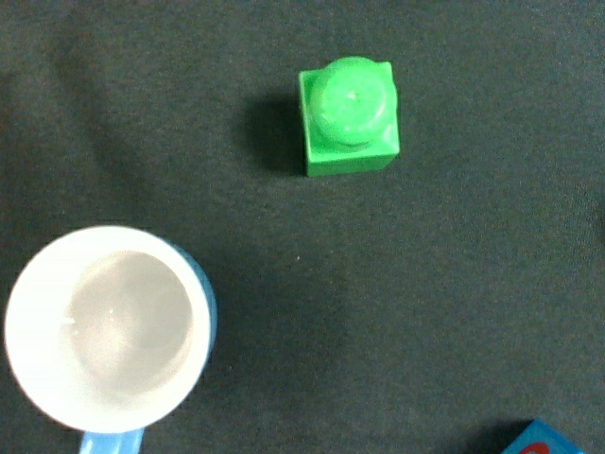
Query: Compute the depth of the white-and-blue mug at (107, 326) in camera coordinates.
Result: The white-and-blue mug at (107, 326) has a depth from the camera of 8.4 inches.
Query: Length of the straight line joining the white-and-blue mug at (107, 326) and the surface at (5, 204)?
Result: Straight-line distance, the white-and-blue mug at (107, 326) to the surface at (5, 204): 2.6 inches.
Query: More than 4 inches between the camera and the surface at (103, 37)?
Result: yep
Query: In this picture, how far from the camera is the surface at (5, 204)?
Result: The surface at (5, 204) has a depth from the camera of 9.0 inches.
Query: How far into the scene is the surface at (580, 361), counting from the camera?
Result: The depth of the surface at (580, 361) is 8.9 inches.
